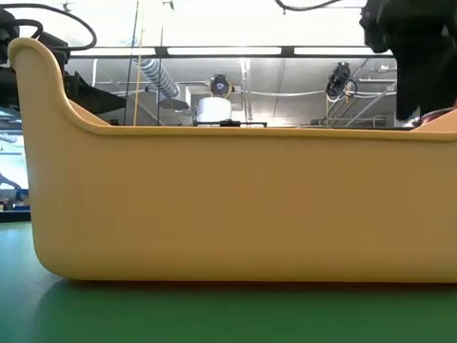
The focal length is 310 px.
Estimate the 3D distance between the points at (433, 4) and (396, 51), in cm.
5.4
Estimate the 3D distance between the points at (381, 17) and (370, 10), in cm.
7.2
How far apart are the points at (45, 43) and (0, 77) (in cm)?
7.5
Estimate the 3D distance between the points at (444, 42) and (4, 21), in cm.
53.8
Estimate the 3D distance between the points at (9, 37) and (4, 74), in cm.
6.8
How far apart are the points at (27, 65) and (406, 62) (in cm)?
47.3
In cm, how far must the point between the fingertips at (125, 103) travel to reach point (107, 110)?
3.0
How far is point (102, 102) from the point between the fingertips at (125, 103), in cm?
3.5
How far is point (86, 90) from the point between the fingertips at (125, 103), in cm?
5.7
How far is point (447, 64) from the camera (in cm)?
35.3
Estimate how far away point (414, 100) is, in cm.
29.5
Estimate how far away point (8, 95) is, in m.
0.414
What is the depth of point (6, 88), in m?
0.411
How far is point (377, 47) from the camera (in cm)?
37.8
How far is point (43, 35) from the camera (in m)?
0.436
